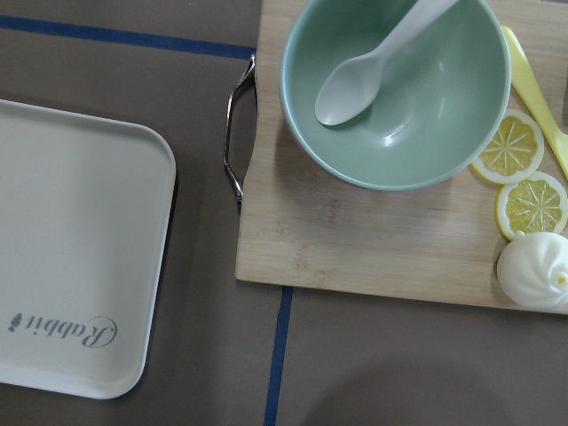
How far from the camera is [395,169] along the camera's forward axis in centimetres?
28.9

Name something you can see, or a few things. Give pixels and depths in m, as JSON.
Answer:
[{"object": "wooden board", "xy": [372, 239], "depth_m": 0.327}, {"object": "green bowl", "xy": [396, 88], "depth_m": 0.294}]

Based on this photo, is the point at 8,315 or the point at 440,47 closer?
the point at 440,47

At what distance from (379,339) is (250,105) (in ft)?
0.718

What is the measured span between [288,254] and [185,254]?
0.085 m

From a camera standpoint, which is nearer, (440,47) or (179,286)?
(440,47)

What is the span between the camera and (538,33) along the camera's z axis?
327 mm

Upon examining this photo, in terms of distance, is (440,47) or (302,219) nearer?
(440,47)

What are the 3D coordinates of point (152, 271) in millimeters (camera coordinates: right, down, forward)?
(-108, 49, 335)

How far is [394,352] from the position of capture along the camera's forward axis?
338 millimetres

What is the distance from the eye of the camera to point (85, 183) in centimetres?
33.2

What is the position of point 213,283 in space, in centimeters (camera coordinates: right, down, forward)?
(-5.9, 5.9, 33.6)

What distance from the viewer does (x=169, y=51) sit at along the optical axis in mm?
331

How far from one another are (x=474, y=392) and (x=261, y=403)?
177mm

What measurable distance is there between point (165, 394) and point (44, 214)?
17.7 cm

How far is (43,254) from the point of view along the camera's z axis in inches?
13.11

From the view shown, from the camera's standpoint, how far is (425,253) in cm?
32.8

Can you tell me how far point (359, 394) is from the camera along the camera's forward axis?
339 millimetres
